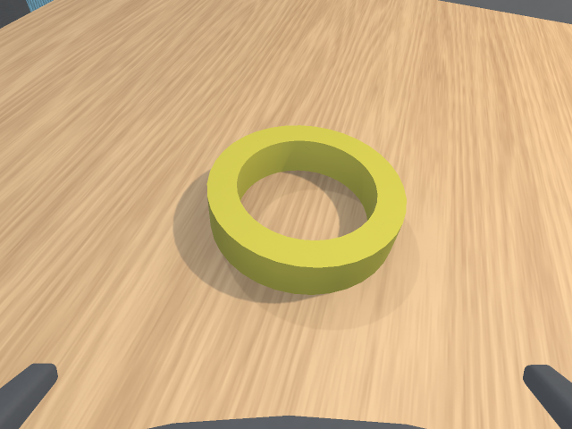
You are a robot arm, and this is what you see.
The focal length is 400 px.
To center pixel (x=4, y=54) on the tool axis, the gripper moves 23.4 centimeters to the left and 9.4 centimeters up.
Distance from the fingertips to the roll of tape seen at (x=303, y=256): 9.4 centimeters.
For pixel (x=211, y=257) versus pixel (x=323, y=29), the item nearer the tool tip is pixel (x=211, y=257).
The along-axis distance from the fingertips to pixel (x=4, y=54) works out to 27.1 centimeters.
